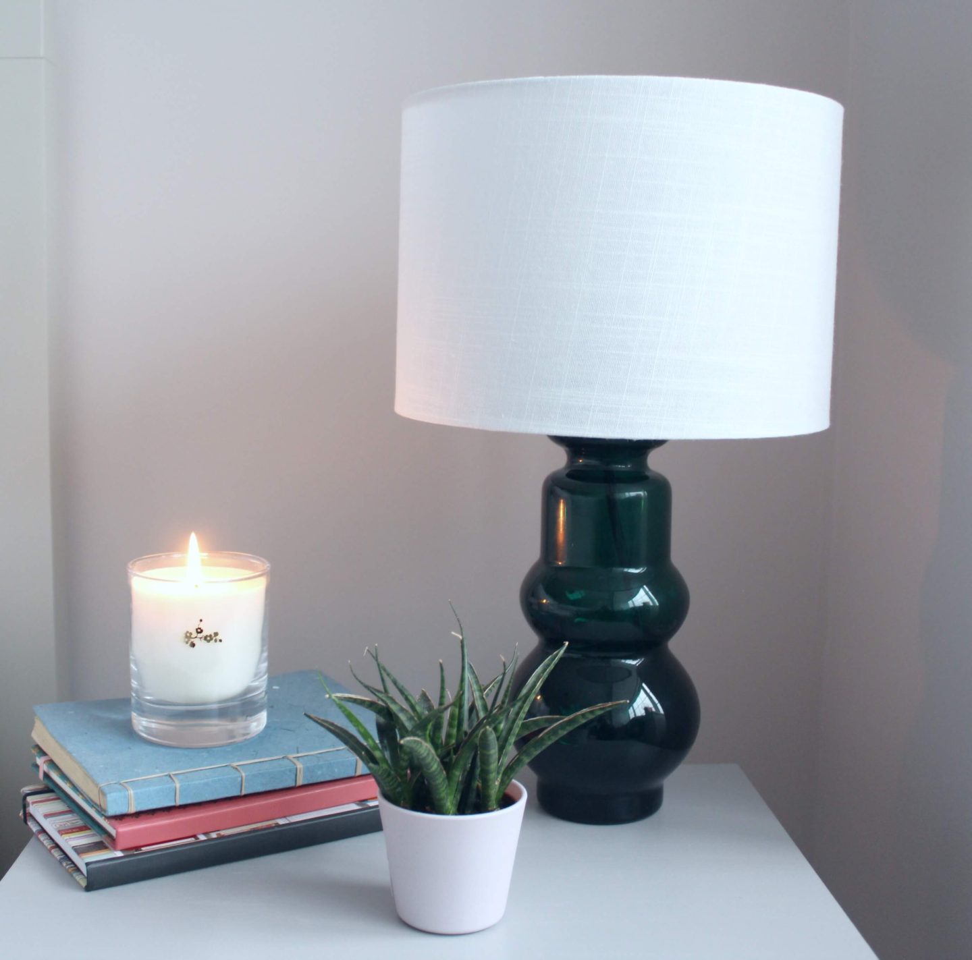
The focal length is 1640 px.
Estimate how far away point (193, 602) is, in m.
0.94
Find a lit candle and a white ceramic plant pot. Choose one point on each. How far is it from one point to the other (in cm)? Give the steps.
Lit candle: pixel (196, 629), depth ≈ 93.6 cm
White ceramic plant pot: pixel (452, 864), depth ≈ 83.2 cm
Difference across the image ≈ 18.5 cm
Depth difference = 93.6 - 83.2 = 10.4 cm
Distance = sqrt(difference across the image^2 + depth difference^2) = sqrt(18.5^2 + 10.4^2) = 21.2 cm
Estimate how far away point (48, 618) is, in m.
1.17
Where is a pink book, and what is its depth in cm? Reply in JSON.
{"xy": [209, 809], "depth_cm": 90.3}
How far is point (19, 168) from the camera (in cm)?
112.8
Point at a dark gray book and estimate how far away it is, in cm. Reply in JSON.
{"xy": [178, 853], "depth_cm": 89.2}
